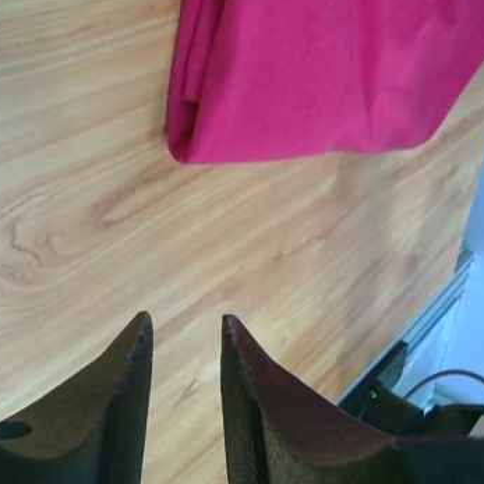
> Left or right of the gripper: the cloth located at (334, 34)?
Right.
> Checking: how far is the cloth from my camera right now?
10.9in.
